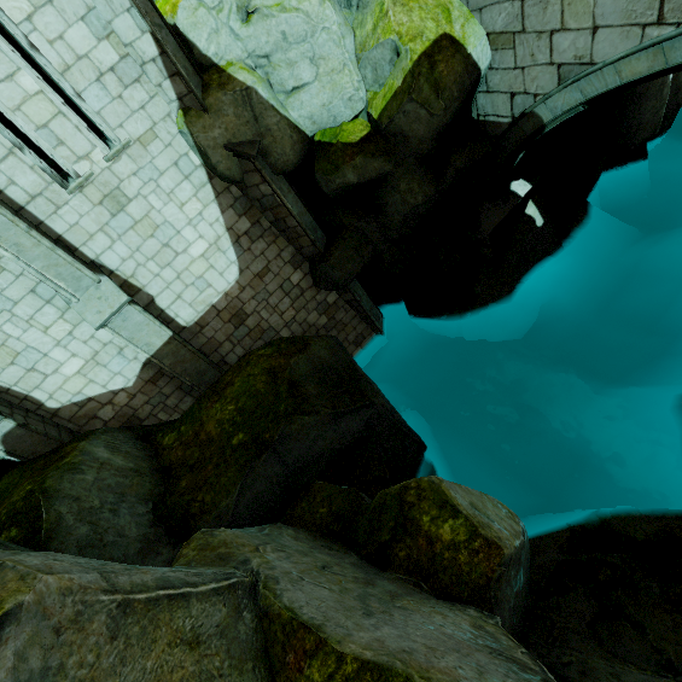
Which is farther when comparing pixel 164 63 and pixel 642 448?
pixel 642 448

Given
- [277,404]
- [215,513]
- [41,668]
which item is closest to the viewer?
[41,668]

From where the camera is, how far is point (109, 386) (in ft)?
29.5

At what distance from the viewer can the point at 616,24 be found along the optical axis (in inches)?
219

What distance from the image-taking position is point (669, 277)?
1145 cm

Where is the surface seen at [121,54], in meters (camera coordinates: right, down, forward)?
(-3.73, -4.86, 6.91)

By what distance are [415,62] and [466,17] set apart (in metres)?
1.28

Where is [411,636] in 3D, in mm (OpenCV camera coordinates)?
(626, 2633, 3303)

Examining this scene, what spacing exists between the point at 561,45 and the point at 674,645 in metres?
9.18

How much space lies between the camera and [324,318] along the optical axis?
460 inches

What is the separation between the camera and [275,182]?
353 inches

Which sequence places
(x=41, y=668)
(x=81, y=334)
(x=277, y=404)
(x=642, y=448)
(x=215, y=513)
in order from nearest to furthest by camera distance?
(x=41, y=668), (x=215, y=513), (x=277, y=404), (x=81, y=334), (x=642, y=448)

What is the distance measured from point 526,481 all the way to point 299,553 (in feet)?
27.3

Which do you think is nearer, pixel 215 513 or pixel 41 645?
pixel 41 645

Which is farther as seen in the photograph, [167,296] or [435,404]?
[435,404]

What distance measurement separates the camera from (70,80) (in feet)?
21.9

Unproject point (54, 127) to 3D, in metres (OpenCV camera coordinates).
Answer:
(-4.79, -3.57, 6.79)

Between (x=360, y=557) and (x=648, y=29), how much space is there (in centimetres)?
844

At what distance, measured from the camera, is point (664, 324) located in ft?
36.8

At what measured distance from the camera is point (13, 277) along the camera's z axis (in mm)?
7318

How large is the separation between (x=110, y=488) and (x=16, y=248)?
4.37m

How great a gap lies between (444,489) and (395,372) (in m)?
8.91

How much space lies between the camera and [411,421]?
1168cm
